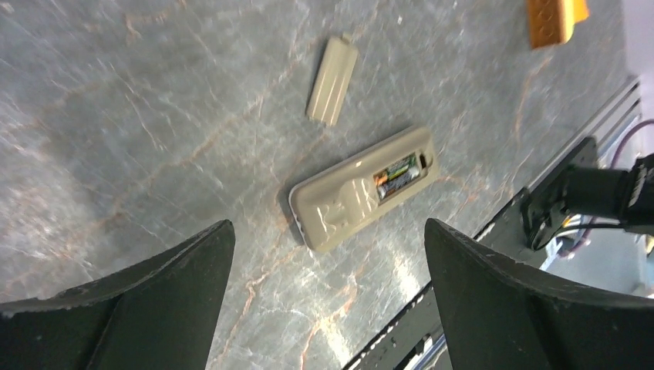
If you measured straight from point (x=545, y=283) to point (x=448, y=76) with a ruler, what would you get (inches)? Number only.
10.2
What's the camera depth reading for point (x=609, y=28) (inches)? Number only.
19.0
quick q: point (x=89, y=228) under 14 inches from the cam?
yes
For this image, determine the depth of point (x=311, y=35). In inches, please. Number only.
8.7
